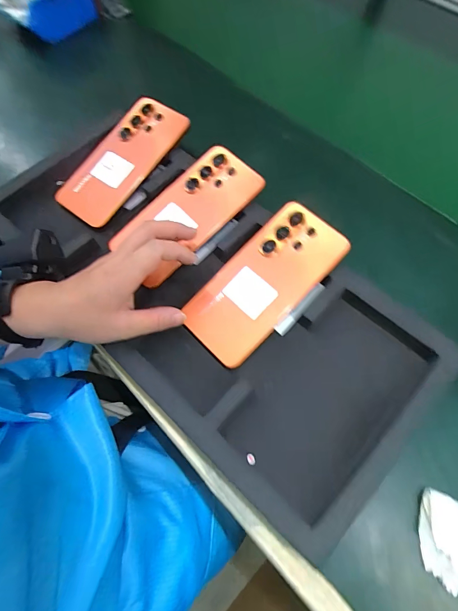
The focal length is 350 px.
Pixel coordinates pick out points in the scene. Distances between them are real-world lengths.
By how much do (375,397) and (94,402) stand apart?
10.90 inches

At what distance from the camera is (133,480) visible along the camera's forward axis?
400 millimetres

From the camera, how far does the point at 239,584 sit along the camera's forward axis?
838 millimetres

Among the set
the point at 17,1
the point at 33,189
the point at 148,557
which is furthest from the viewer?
the point at 17,1

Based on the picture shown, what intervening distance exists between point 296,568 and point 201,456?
0.366 feet

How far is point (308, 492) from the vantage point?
0.940 feet

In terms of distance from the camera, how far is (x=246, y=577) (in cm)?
84.5

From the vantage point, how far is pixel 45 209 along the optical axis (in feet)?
1.320

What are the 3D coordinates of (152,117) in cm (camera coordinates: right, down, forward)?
(-9.0, -22.4, 41.7)

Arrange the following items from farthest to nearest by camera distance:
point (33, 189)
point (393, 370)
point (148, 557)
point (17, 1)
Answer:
point (17, 1)
point (33, 189)
point (148, 557)
point (393, 370)

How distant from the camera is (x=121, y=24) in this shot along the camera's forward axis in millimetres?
608

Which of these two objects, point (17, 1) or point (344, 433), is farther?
point (17, 1)

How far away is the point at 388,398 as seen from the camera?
1.051ft

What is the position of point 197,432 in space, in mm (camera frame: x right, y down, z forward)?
(-26, 106, 292)

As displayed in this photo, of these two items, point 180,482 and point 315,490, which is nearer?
point 315,490

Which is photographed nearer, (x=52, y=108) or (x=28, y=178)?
(x=28, y=178)

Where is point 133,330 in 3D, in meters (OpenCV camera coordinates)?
(-0.081, 0.021, 0.296)

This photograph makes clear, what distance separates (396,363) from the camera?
330 millimetres

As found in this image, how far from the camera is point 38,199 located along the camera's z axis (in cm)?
41.1

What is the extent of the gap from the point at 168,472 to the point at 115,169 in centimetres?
36.7

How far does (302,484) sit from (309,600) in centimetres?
7.9

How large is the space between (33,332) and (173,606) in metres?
0.324

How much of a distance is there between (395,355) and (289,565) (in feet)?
0.659
